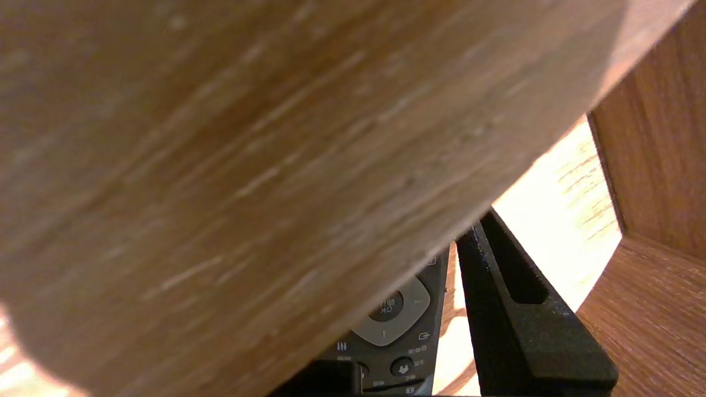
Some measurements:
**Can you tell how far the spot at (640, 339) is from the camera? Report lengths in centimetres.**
Its depth is about 16.3 cm.

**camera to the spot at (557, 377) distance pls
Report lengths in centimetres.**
6.3 cm or so.

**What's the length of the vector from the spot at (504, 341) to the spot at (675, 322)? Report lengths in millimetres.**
Somewhere around 135 mm.

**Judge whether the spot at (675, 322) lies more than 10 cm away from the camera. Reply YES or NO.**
YES

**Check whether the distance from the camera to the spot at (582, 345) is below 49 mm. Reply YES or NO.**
NO

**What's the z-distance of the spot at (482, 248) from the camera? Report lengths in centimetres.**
Estimated at 9.1 cm.

